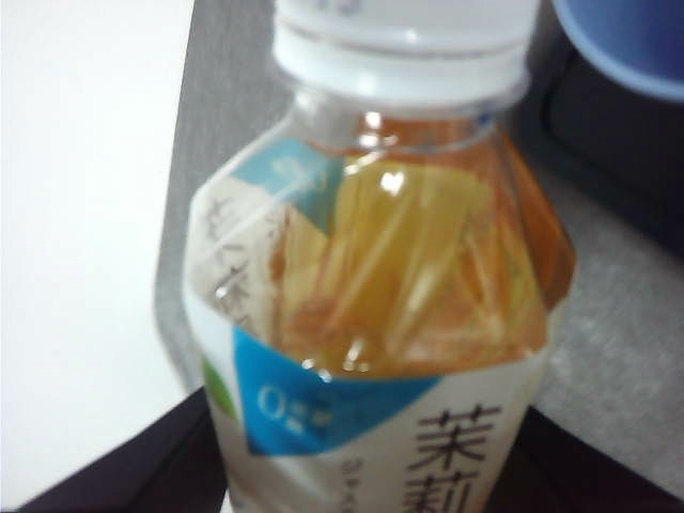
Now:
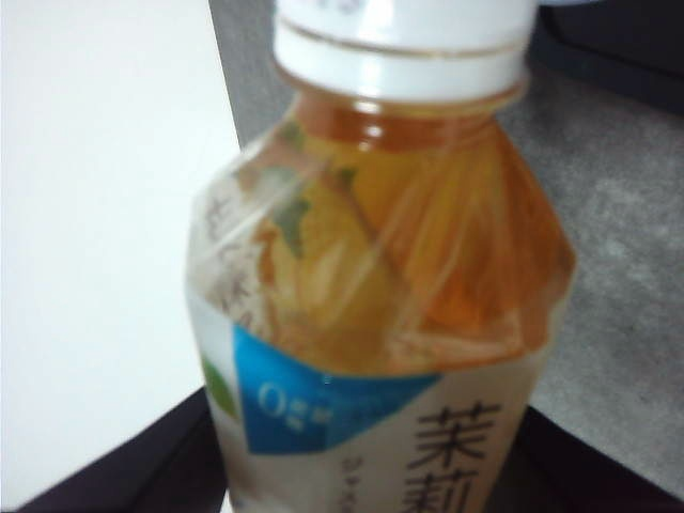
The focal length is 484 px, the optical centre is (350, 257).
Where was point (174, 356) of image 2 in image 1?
[17, 326]
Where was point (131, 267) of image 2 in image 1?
[6, 213]
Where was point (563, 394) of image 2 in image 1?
hidden
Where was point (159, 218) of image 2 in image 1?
[59, 171]
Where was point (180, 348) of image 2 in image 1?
[27, 320]
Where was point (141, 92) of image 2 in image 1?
[92, 35]
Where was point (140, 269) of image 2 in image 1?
[15, 219]
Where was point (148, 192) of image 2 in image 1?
[57, 139]
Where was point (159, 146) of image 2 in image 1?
[89, 97]
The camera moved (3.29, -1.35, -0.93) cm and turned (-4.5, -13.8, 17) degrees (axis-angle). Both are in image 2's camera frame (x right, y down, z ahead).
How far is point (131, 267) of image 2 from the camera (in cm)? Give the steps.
In image 1: (6, 213)
Lens distortion: small
Corrected for the turn = (6, 213) rotated by (4.5, 13.8, -17) degrees = (153, 257)
Shift in x = 153 - 131 = 22 px
Pixels from centre = 153 - 350 = -197 px
Depth = (focal length * move right - pixels from centre * move ahead) / shift = (484 * 3.29 - (-197) * (-0.93)) / 22 = (1592.36 - 183.21) / 22 = 1409.15 / 22 = 64.1 cm
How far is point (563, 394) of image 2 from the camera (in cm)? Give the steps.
In image 1: hidden, so can't triangulate
Depth: about 31.8 cm
